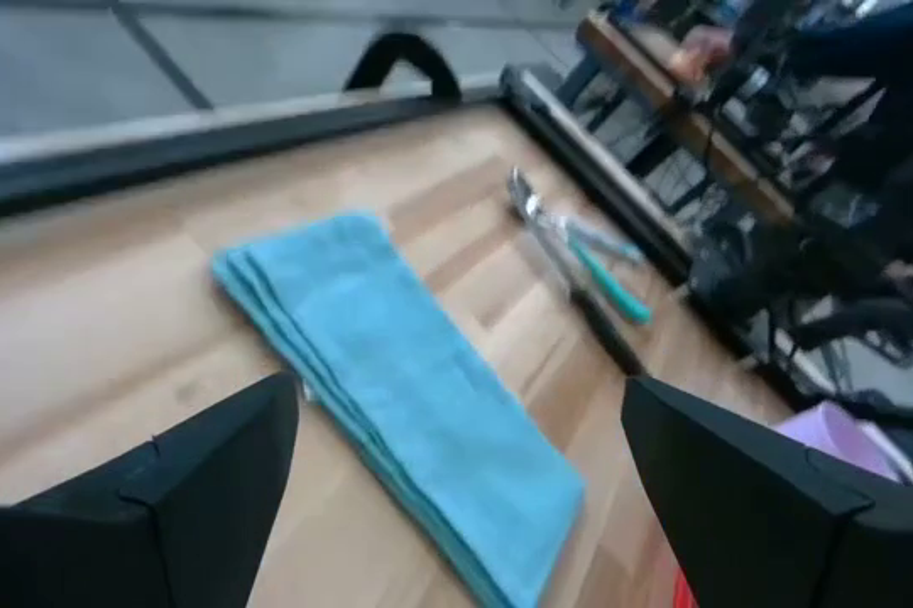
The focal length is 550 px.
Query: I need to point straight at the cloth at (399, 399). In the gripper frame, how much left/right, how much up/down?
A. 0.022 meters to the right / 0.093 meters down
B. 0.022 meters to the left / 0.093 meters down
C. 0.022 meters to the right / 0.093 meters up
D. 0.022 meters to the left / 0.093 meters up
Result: B. 0.022 meters to the left / 0.093 meters down
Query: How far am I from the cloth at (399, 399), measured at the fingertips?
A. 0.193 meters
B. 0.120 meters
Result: A. 0.193 meters
